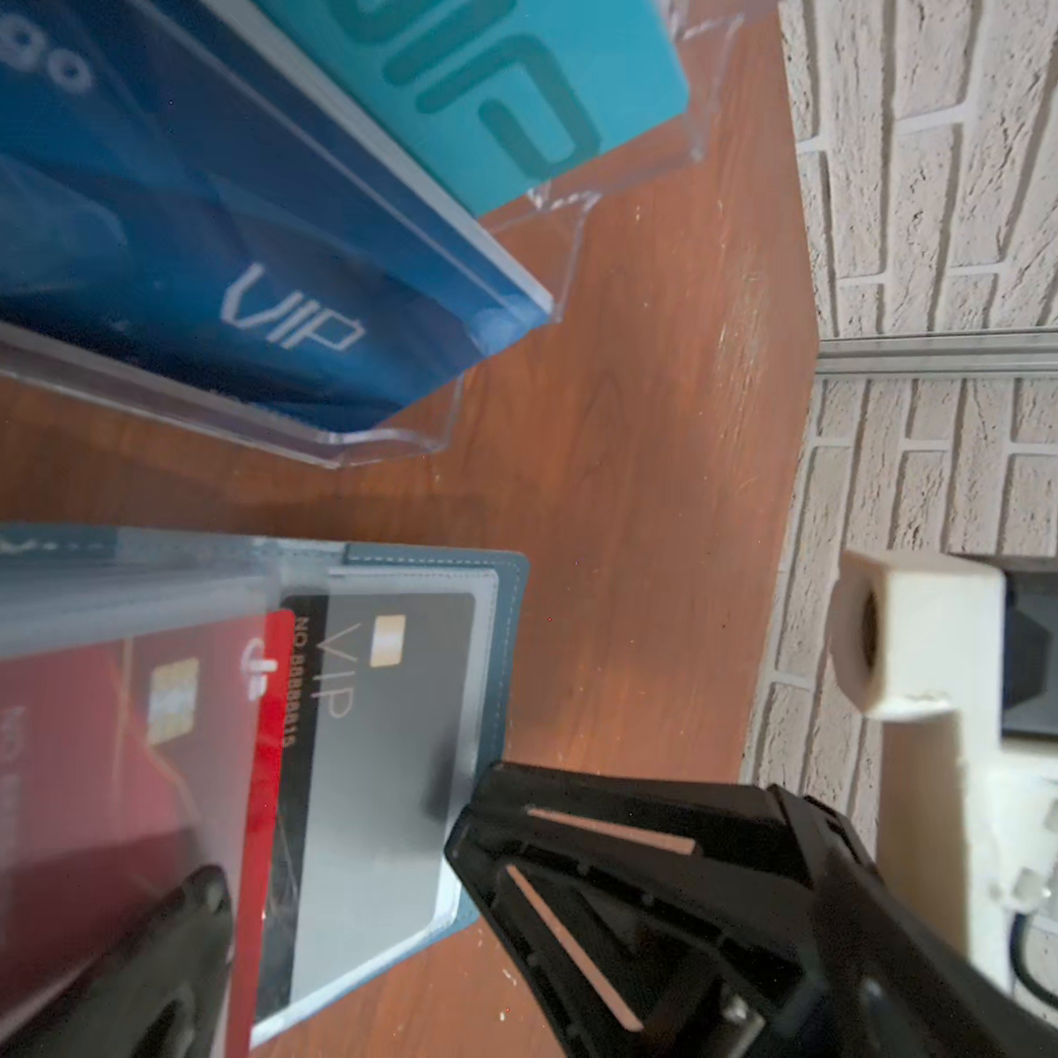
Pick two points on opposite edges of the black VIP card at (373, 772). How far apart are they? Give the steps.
Physical size: about 8.0 cm
Opposite edges: (362, 964), (385, 594)
Size in the image = sqrt((385 - 362)^2 + (964 - 594)^2) = 371 px
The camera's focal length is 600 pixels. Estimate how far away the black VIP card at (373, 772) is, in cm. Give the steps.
Depth = focal length * physical size / size in the image = 600 * 8.0 / 371 = 12.9 cm
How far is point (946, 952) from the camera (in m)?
0.071
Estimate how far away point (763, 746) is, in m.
0.665
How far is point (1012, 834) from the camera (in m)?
0.113
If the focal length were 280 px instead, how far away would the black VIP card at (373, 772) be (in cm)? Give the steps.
Depth = focal length * physical size / size in the image = 280 * 8.0 / 371 = 6.0 cm
